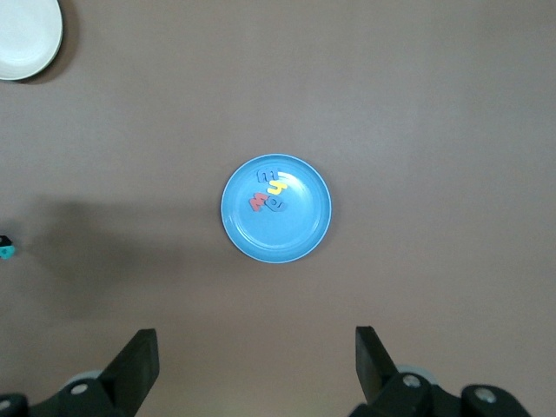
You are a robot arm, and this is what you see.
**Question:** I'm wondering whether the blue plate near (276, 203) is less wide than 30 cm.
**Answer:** Yes

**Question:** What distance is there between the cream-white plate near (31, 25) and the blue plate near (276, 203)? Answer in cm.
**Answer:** ~53.3 cm

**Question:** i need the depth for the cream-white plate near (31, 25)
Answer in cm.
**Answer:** ~58.7 cm

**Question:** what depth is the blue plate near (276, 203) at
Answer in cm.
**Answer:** ~61.9 cm

